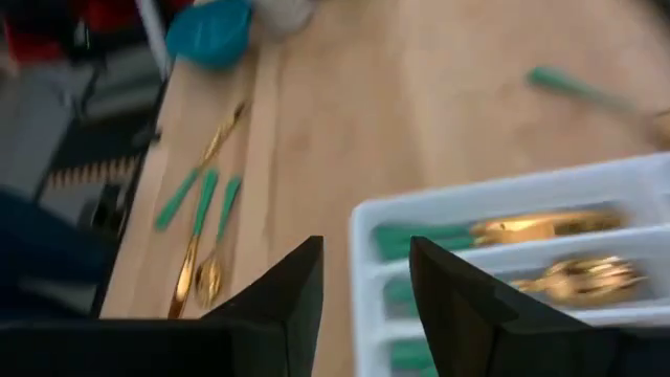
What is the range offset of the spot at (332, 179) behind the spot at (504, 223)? 8.8 cm
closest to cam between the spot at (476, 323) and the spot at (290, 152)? The spot at (476, 323)
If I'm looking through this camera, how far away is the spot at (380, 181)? 40.2 cm
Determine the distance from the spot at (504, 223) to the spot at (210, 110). 46.3 cm
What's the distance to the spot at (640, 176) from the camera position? 28.6 cm
